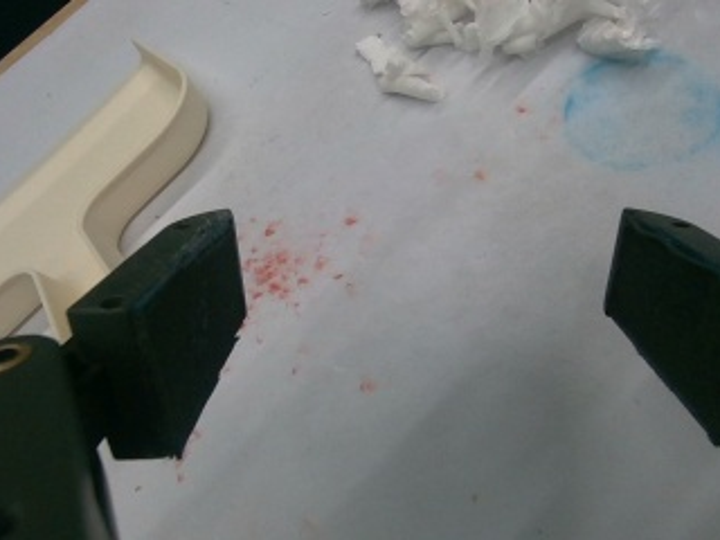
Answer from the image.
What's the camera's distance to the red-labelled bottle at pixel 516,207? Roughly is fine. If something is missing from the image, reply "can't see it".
can't see it
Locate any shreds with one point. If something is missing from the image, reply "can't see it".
498,23
